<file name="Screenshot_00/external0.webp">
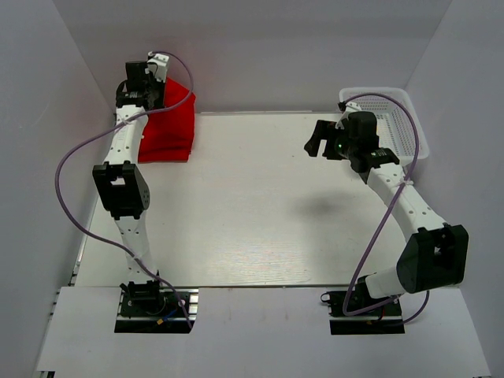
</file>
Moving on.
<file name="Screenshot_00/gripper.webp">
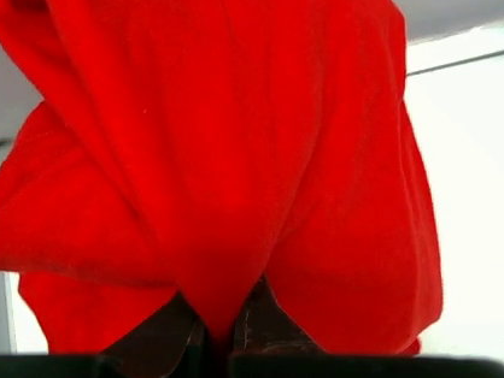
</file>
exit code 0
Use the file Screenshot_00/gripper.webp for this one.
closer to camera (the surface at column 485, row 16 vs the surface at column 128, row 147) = the surface at column 128, row 147
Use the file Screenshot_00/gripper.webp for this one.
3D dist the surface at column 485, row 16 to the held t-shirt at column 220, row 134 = 30 cm
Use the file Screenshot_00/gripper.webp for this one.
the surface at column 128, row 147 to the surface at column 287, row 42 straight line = 7 cm
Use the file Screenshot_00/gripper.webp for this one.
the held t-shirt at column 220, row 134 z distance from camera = 14 cm
